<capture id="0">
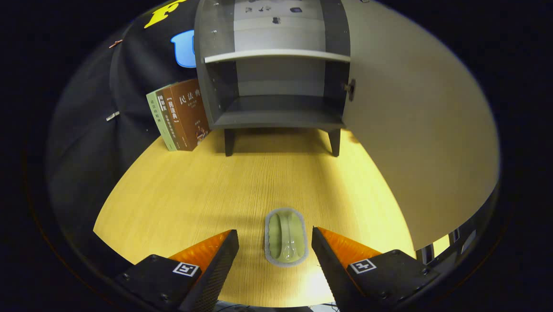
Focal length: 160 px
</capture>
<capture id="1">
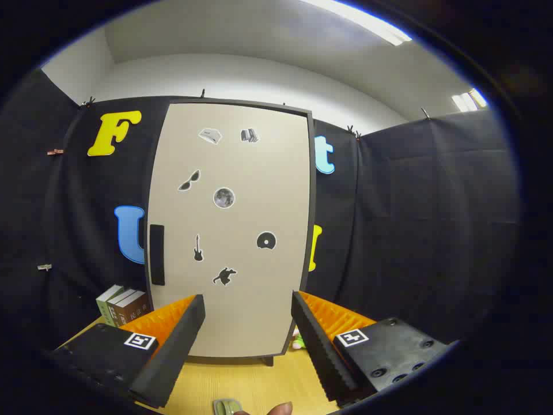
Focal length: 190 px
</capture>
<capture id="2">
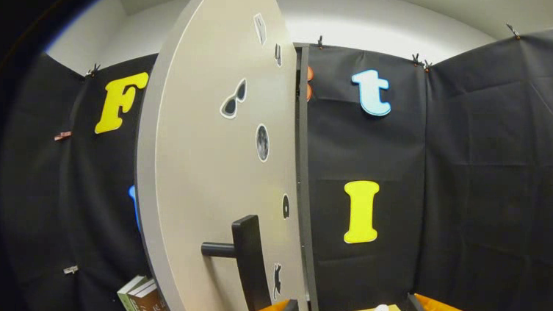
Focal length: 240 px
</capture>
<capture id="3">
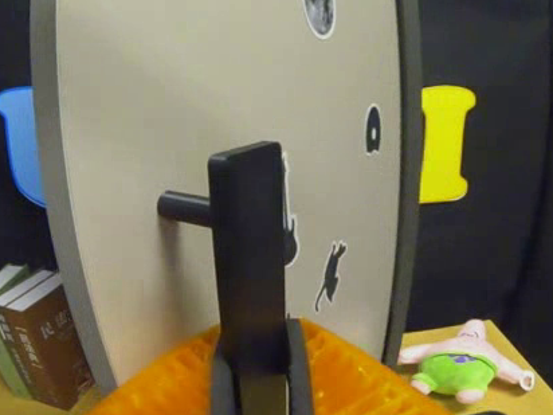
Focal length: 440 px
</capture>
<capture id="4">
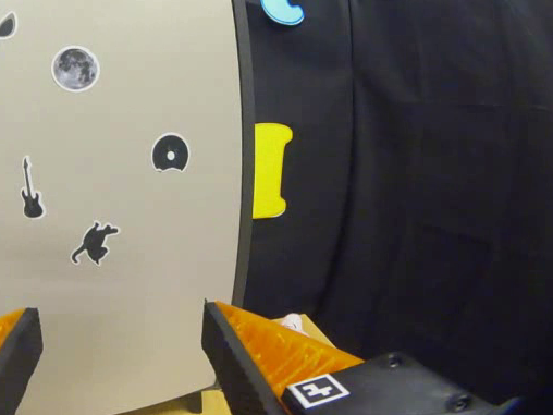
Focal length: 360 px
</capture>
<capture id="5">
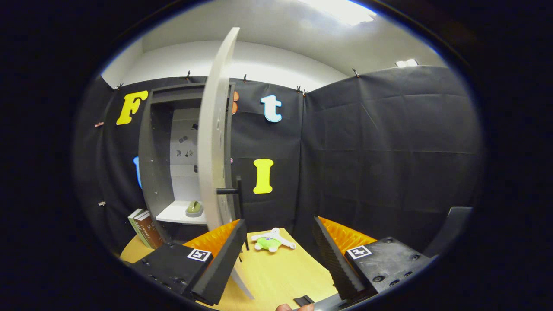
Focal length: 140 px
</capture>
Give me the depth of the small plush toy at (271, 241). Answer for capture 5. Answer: That's 62.2 cm.
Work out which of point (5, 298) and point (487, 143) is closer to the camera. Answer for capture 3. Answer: I'd say point (5, 298).
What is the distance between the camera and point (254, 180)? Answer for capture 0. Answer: I'd say 37.3 cm.
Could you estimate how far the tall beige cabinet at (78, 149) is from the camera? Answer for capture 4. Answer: Roughly 25.7 cm.
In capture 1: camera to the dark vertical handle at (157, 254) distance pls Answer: The depth is 32.9 cm.
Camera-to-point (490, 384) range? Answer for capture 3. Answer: It's 65.1 cm away.
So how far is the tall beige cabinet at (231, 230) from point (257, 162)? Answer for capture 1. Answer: 18.2 cm
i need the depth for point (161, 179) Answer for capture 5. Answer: That's 50.4 cm.
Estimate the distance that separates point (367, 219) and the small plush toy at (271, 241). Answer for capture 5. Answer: About 59.1 cm, straight-line.
